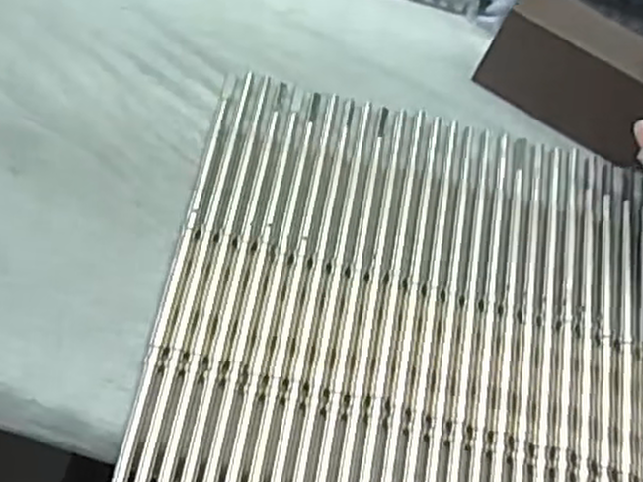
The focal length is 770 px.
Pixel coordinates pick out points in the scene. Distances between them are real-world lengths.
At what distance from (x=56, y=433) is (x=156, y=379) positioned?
0.177 feet

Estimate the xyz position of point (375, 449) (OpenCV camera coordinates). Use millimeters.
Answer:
(25, 97, 364)

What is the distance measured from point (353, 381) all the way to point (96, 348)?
12.6 cm

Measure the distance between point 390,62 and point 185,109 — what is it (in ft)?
0.417

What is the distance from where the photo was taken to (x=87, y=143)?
41.5 centimetres

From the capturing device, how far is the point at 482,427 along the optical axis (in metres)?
0.377

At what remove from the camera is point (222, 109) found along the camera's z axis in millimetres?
433

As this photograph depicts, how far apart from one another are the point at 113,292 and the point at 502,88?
0.841ft

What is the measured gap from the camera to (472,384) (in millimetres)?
385

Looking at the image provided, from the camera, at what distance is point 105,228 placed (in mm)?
393

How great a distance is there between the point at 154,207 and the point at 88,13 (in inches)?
5.58

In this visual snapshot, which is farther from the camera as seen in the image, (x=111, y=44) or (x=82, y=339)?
(x=111, y=44)

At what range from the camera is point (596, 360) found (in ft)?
1.320

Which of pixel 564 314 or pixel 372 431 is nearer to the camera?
pixel 372 431

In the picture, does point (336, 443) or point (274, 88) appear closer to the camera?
point (336, 443)

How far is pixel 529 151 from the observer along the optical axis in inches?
17.95

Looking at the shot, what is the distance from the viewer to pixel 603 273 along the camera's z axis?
427 mm

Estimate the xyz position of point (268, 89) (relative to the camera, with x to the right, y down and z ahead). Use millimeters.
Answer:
(-31, -88, 444)

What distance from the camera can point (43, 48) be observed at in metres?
0.437

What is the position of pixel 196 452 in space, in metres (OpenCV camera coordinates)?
(-0.058, 0.097, 0.348)

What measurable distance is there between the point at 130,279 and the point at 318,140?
0.132 metres
